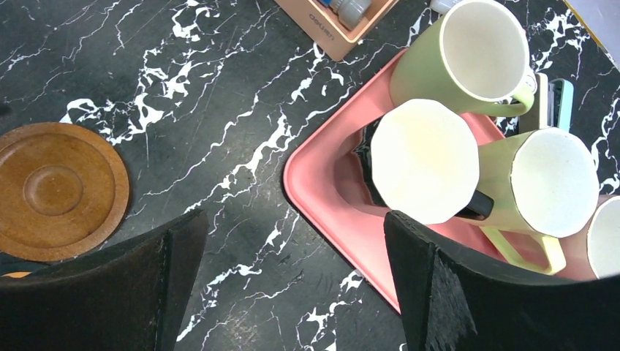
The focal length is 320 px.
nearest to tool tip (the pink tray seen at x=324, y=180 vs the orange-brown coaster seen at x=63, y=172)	the pink tray
